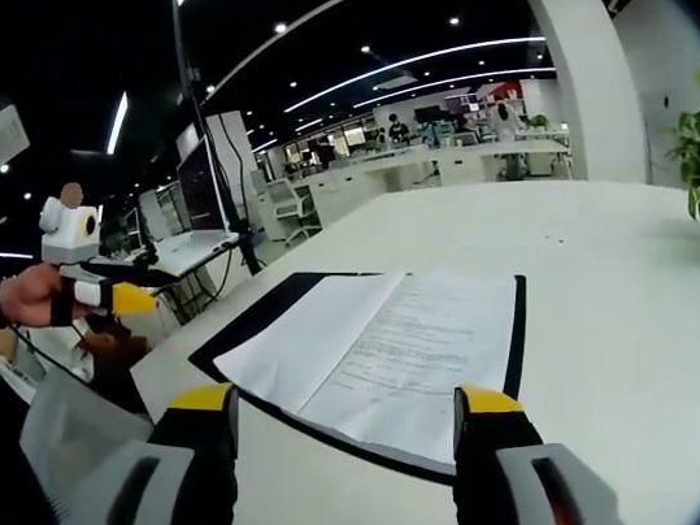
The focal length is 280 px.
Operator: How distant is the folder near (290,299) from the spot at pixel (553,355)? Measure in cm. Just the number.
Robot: 44.5
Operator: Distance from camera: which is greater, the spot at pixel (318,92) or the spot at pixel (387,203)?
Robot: spot at pixel (318,92)
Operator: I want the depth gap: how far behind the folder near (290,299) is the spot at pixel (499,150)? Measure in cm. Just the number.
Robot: 153.3
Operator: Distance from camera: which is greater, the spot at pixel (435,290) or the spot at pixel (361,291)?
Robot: spot at pixel (361,291)
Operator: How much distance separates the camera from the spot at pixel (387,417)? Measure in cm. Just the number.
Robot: 21.7
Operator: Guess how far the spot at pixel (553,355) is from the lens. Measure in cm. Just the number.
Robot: 21.9
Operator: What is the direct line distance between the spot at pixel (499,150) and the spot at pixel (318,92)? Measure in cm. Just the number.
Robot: 416.1
